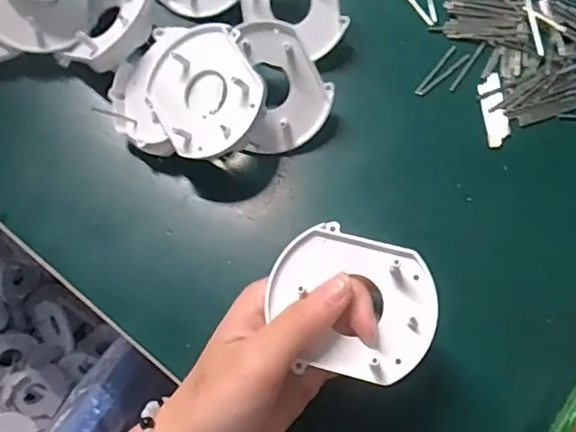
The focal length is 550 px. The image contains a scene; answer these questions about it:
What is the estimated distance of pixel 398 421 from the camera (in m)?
0.27

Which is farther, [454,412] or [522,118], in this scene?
[522,118]

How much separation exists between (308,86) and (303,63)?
13 millimetres

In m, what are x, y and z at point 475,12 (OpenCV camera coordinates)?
(0.117, -0.127, 0.342)

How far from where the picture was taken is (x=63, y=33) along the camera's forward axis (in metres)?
0.33

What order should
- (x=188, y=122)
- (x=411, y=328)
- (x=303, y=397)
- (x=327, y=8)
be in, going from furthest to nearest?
(x=327, y=8), (x=188, y=122), (x=303, y=397), (x=411, y=328)

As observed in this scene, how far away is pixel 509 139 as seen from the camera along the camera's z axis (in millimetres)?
314

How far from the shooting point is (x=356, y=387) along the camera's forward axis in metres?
0.27

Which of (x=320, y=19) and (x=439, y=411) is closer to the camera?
(x=439, y=411)

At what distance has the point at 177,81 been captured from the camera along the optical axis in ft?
0.98

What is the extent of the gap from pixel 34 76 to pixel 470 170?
27.4cm

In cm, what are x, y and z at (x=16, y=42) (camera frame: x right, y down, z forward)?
(-16.2, -10.4, 33.4)

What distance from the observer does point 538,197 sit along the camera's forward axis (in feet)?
1.00

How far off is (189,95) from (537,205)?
200mm

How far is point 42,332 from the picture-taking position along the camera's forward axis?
2.229 feet

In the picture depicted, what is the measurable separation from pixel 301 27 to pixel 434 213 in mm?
134

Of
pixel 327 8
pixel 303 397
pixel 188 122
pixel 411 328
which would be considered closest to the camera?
pixel 411 328

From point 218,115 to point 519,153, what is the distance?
0.17m

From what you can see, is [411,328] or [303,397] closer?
[411,328]

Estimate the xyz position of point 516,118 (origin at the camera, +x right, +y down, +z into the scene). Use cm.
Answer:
(13.3, -5.7, 31.9)

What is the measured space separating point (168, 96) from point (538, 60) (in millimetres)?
219

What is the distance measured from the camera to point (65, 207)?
0.31 metres

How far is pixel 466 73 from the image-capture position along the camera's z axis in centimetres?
33.0
